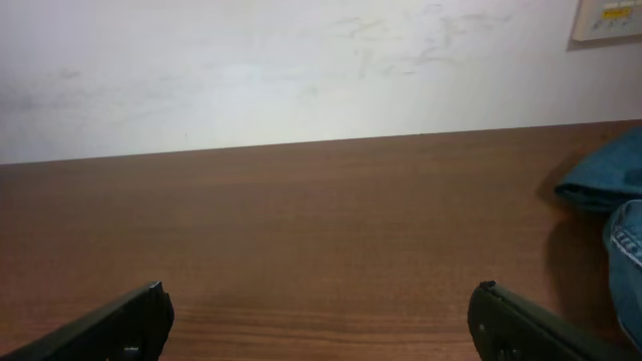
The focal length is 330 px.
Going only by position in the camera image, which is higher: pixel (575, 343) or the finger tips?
The finger tips
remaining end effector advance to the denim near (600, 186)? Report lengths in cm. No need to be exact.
23 cm
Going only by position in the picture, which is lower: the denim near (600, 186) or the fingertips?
The fingertips
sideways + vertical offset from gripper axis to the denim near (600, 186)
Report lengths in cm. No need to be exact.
Right 29 cm, down 7 cm
